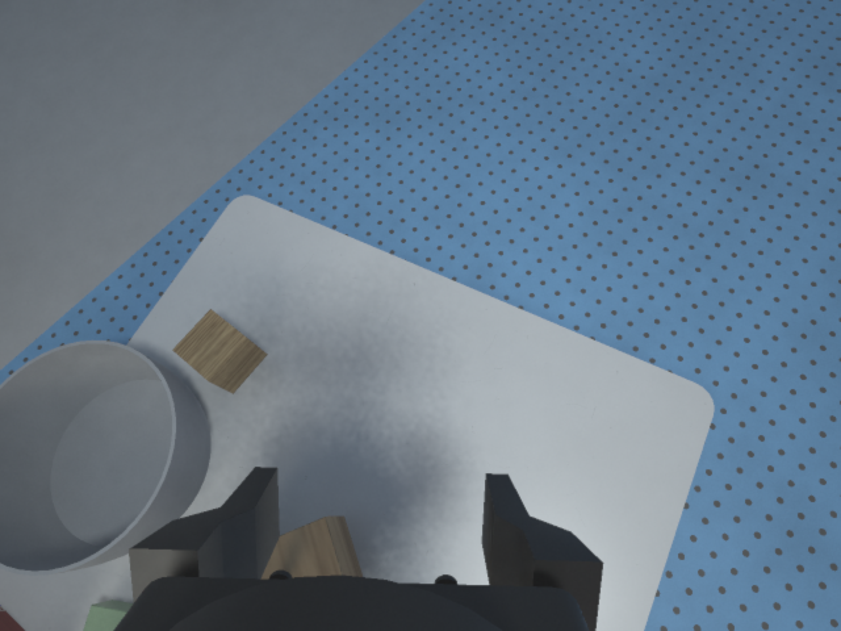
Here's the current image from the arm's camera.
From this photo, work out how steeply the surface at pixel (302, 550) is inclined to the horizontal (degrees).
0
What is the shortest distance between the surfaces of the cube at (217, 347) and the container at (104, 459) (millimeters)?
10
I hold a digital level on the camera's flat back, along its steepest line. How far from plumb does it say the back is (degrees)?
68
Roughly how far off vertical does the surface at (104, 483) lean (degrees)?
90
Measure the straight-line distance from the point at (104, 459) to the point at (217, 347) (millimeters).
111
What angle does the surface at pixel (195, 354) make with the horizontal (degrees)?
0
